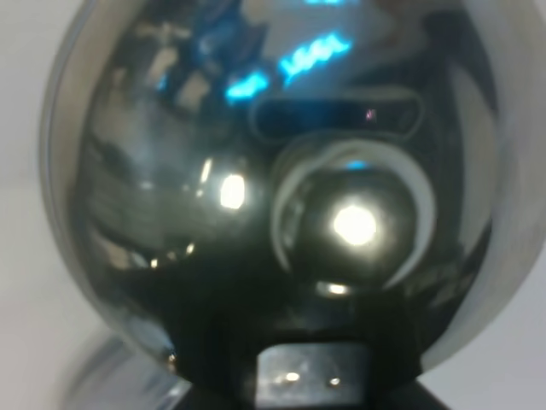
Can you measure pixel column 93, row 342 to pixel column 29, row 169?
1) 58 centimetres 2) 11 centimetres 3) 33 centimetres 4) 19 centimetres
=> 2
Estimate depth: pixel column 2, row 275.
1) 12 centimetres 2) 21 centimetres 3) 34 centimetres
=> 2
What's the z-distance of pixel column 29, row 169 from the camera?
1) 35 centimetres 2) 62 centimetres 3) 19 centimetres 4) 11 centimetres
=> 3
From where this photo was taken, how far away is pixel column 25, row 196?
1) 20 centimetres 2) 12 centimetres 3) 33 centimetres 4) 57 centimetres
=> 1
